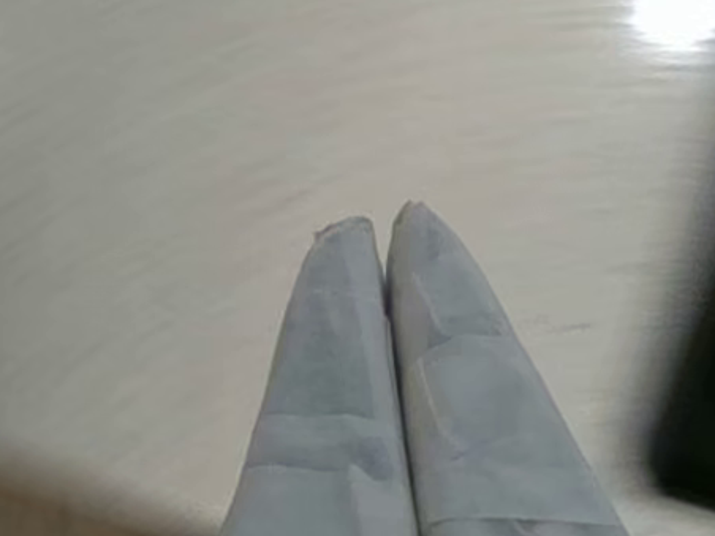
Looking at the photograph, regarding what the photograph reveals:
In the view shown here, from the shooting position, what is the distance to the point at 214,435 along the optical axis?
309 mm

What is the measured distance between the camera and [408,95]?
1.030 ft

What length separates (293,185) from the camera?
31.0cm

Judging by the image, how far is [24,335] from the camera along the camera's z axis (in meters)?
0.30

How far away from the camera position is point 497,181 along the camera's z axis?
31.9 cm

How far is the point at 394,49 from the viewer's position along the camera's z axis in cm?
31.3

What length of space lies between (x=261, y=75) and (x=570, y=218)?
103mm

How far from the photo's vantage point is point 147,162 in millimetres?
304

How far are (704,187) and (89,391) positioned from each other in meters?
0.20

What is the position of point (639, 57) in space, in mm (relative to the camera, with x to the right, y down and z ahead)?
(85, -63, 323)

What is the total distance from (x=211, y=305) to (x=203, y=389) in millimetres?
25

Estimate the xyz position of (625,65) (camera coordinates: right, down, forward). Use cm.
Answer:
(8.0, -6.1, 32.3)

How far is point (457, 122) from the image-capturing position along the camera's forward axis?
1.038 feet

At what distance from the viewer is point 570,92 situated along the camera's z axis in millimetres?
321

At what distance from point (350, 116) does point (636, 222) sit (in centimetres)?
9.4

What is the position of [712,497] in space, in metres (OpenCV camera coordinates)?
(0.111, 0.073, 0.330)

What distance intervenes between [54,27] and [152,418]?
0.12 metres

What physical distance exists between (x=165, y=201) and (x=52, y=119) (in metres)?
0.04
